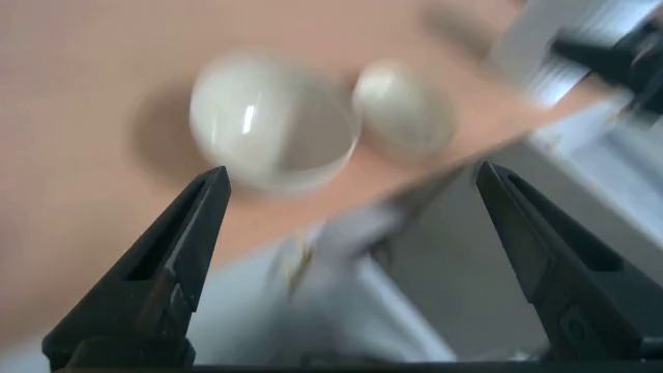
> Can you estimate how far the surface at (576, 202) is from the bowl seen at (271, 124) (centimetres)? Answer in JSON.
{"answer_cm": 49.0}
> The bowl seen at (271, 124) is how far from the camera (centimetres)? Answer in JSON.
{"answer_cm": 33.4}
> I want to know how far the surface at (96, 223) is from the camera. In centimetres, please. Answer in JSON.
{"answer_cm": 26.4}
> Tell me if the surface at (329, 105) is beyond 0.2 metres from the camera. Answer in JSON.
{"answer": true}
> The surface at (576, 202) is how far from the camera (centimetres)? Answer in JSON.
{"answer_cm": 52.5}
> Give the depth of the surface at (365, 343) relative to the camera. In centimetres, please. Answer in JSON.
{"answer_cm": 104.5}
